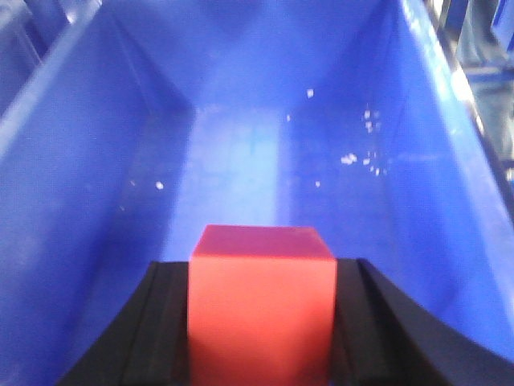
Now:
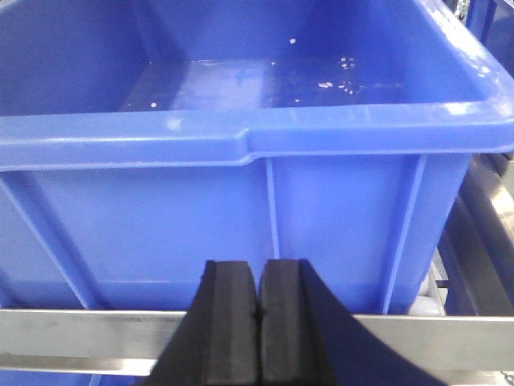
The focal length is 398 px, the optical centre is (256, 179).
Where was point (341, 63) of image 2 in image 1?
[365, 122]
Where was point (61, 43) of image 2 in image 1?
[53, 169]
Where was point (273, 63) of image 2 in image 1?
[289, 117]
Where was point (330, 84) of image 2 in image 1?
[354, 158]
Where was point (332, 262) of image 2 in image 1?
out of view
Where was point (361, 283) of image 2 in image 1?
out of view
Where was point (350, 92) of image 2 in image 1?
[376, 172]
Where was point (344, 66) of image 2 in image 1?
[368, 126]
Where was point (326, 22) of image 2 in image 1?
[351, 79]
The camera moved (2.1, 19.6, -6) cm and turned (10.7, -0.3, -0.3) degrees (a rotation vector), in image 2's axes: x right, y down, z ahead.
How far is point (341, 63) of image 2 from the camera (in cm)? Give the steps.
In image 1: (365, 122)
Lens distortion: small
Corrected for the turn = (365, 122) rotated by (-10.7, 0.3, 0.3) degrees = (366, 197)
Parallax in y = 197 - 63 = 134 px
Pixels from centre = 197 - 179 = 18 px
Depth = (focal length × move down - pixels from centre × move ahead) / parallax = (398 × 19.6 - 18 × (-6)) / 134 = (7800.8 - (-108)) / 134 = 7908.8 / 134 = 59.0 cm
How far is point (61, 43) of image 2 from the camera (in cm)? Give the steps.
In image 1: (53, 169)
Lens distortion: small
Corrected for the turn = (53, 169) rotated by (-10.7, 0.3, 0.3) degrees = (53, 243)
Parallax in y = 243 - 43 = 200 px
Pixels from centre = 243 - 179 = 64 px
Depth = (focal length × move down - pixels from centre × move ahead) / parallax = (398 × 19.6 - 64 × (-6)) / 200 = (7800.8 - (-384)) / 200 = 8184.8 / 200 = 40.9 cm
